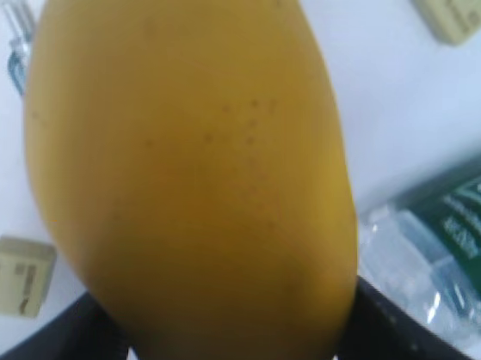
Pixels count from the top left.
sideways move to the small yellow eraser at x=21, y=268 (inches): 3.2 left
range to the bottle at x=429, y=253 from gripper tips (inches): 3.3
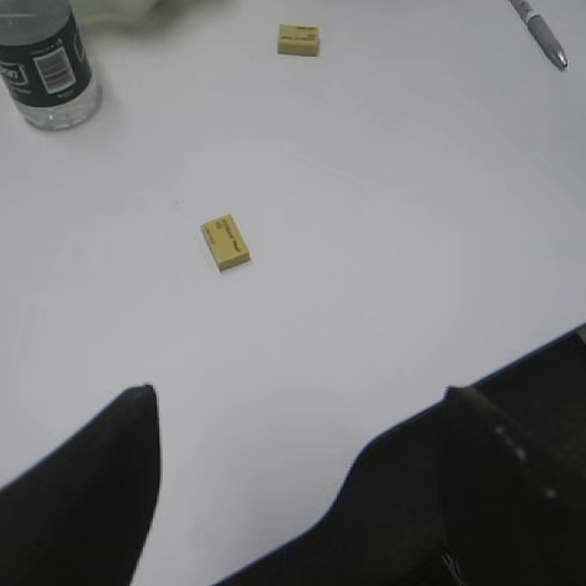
sideways move to the bottle at x=27, y=30 (inches): 6.3 left
range to the small yellow eraser at x=222, y=233 from gripper tips (inches): 10.8
